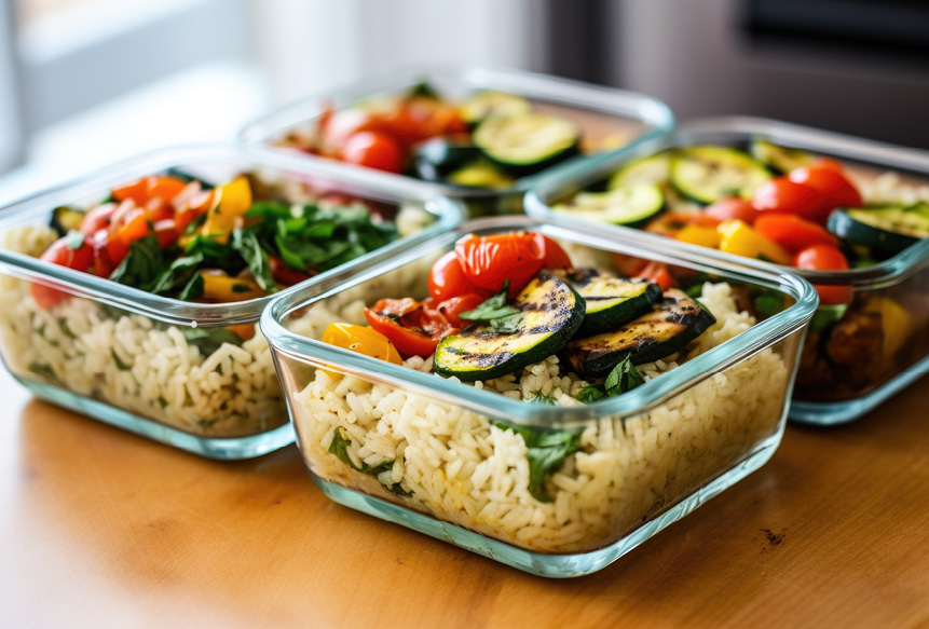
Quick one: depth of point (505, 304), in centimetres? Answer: 67.0 cm
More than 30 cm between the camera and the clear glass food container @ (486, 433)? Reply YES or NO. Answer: YES
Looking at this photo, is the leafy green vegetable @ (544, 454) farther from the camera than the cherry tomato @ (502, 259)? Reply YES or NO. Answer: NO
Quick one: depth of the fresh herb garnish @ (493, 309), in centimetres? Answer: 66.7 cm
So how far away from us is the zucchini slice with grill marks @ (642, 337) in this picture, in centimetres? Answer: 64.1 cm
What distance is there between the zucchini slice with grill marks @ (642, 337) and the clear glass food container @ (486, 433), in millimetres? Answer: 75 mm
